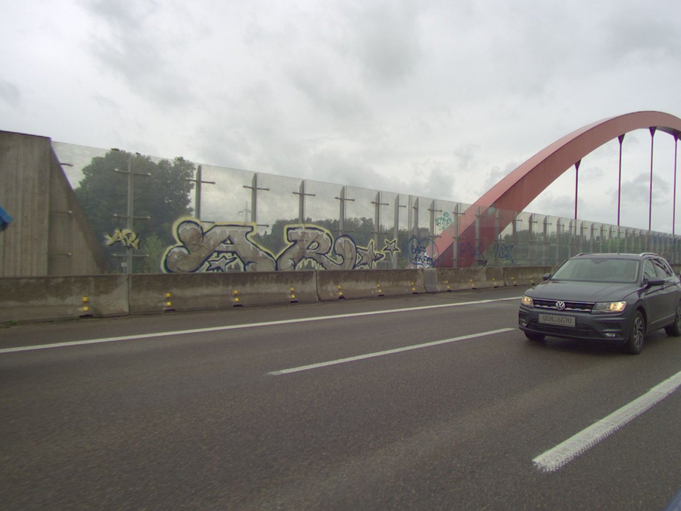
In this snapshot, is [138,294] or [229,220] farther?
[229,220]

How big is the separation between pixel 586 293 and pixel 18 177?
41.1ft

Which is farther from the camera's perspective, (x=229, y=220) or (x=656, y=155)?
(x=656, y=155)

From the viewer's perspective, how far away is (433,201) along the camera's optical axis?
70.5 ft

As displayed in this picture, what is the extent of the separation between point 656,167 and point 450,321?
5031 centimetres

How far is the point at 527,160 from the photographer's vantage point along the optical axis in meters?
30.7

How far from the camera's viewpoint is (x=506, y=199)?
2679 cm

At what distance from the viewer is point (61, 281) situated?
35.2 feet

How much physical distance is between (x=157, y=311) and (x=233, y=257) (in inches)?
132

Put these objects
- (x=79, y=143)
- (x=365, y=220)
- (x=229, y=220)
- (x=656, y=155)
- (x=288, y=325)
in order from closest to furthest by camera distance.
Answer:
1. (x=288, y=325)
2. (x=79, y=143)
3. (x=229, y=220)
4. (x=365, y=220)
5. (x=656, y=155)

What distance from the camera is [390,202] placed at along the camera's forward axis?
63.6ft

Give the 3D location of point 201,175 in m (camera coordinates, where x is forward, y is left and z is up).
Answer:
(14.00, 4.30, 2.38)

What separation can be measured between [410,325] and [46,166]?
9646 millimetres

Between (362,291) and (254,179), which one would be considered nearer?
(254,179)

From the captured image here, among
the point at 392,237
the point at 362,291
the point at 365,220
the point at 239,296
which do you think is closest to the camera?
the point at 239,296

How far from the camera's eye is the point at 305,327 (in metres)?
9.48

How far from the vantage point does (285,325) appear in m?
9.73

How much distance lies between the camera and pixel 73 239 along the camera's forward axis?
11944mm

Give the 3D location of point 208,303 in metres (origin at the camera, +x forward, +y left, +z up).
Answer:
(12.86, 3.77, -1.30)

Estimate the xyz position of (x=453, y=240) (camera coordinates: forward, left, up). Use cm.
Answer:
(2342, -587, 77)

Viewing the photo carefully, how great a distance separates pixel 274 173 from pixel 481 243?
13.3m

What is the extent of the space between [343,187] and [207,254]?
6.17 m

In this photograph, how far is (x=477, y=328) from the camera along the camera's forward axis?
9.48 meters
